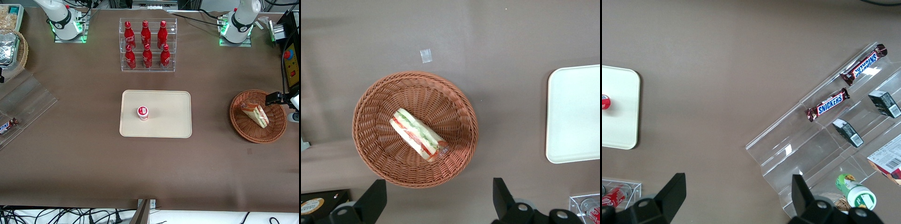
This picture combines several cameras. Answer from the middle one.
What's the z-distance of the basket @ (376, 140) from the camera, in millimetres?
Estimated at 472 millimetres.
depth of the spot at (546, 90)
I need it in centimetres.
47.3 centimetres.
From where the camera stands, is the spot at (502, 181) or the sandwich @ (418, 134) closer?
That's the spot at (502, 181).
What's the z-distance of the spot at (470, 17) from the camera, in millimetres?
I'd estimate 427 millimetres.
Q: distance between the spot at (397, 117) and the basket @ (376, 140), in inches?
Roughly 4.0 inches.
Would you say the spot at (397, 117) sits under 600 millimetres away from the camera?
Yes.
